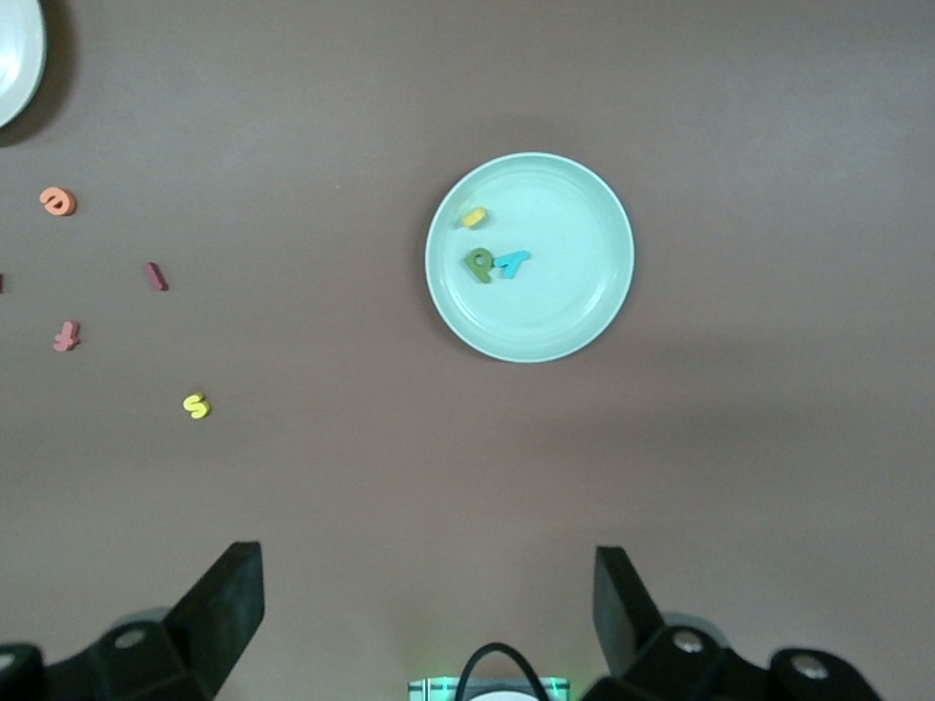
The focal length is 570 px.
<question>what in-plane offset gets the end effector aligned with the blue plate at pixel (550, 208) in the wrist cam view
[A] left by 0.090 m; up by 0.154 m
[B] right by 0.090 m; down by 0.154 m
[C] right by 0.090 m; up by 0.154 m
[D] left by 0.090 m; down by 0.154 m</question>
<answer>[C] right by 0.090 m; up by 0.154 m</answer>
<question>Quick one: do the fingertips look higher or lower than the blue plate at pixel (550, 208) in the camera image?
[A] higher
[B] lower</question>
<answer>[B] lower</answer>
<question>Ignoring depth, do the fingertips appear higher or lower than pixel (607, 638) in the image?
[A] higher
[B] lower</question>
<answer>[A] higher</answer>
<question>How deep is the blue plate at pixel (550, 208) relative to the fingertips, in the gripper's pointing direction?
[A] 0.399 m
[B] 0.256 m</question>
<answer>[A] 0.399 m</answer>
